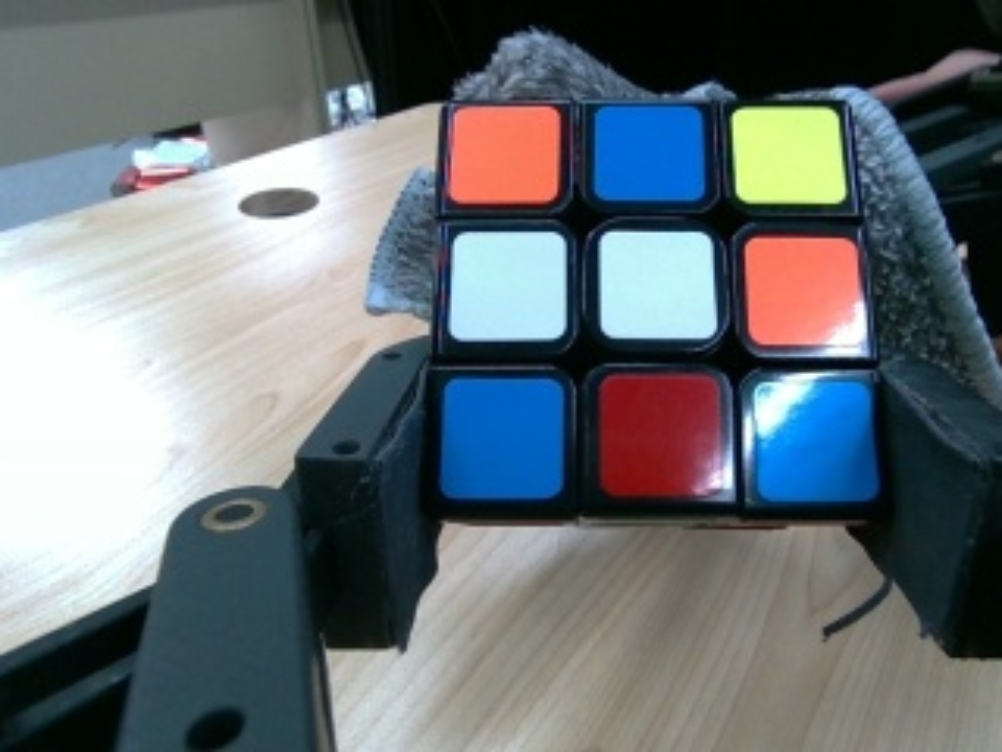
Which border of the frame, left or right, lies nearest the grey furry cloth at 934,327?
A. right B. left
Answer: A
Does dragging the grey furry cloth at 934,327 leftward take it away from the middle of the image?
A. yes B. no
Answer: B
